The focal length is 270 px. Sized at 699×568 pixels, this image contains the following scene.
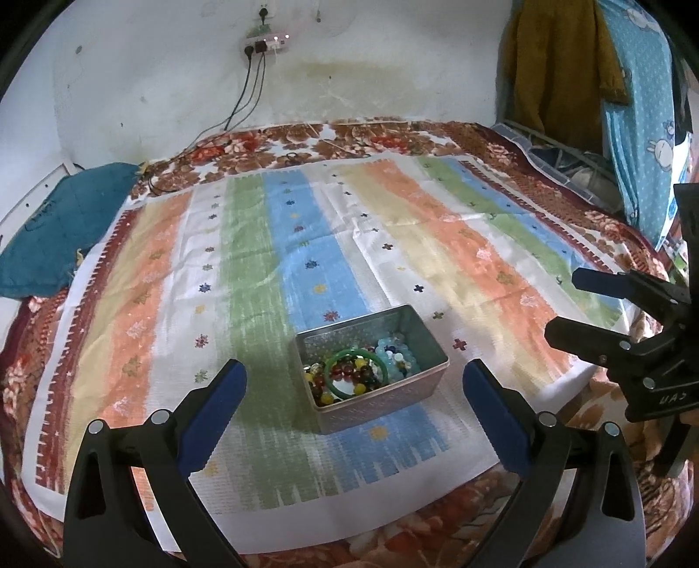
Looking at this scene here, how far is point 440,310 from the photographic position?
37.5 cm

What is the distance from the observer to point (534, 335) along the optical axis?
34.9cm

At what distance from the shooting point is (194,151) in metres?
0.801

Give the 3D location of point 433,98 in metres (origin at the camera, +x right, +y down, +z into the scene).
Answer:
(0.365, -0.879, 0.977)

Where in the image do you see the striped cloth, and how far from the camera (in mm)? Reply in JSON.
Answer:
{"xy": [305, 244], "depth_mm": 487}

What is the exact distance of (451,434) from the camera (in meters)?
0.244

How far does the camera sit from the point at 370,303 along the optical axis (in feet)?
1.288

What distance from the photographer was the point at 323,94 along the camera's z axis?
85.9 cm

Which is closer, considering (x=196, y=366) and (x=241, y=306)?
(x=196, y=366)

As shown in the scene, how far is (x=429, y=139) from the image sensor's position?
953 millimetres

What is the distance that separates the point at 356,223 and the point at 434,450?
1.428 ft

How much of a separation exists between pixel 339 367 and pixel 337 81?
1054 millimetres

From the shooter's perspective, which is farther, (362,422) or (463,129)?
(463,129)

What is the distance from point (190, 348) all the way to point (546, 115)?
1559mm

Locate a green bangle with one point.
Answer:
(356, 372)

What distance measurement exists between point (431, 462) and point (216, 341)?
0.302 m

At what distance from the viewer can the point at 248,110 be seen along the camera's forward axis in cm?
80.7

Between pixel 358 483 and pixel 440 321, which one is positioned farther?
pixel 440 321

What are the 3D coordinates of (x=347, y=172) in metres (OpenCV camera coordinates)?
(-0.019, -0.339, 0.737)
